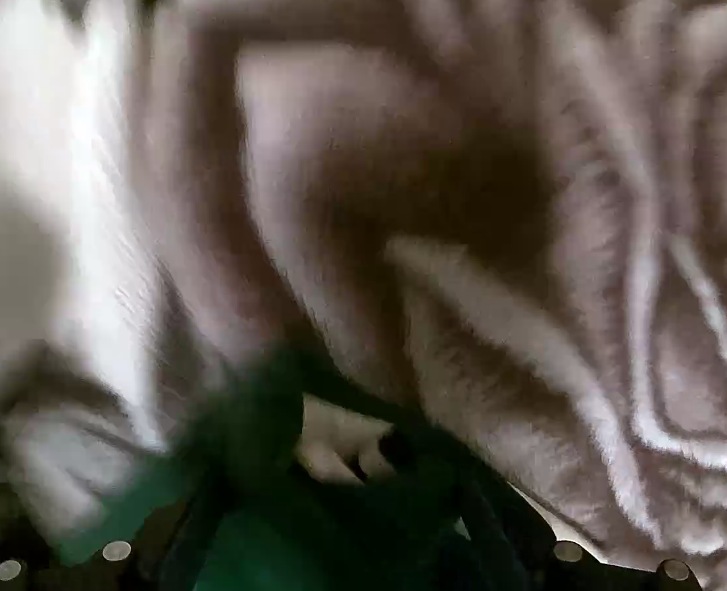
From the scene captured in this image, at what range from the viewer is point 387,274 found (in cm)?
18.0

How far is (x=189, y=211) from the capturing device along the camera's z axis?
0.193 m

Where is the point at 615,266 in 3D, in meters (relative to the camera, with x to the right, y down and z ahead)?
(0.111, -0.017, 0.156)

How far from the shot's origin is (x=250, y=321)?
0.195 metres

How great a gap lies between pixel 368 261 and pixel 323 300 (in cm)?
2.8

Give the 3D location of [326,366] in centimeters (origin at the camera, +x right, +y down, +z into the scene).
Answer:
(-1.7, 3.4, 18.9)

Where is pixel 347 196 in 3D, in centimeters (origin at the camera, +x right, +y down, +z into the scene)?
(-0.7, -4.5, 17.8)

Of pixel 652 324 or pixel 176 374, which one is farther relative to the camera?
pixel 176 374

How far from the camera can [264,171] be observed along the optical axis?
18.5cm

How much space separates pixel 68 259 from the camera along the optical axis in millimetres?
224

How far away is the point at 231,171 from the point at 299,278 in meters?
0.065

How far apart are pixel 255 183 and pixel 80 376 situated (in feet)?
0.601

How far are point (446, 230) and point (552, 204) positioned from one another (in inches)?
1.92

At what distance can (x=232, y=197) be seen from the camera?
19.1 cm

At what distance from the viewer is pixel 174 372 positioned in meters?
0.214

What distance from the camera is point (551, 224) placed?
0.526 ft

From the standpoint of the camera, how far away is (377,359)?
185mm

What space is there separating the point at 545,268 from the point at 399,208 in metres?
0.068

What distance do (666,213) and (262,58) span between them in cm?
20.0
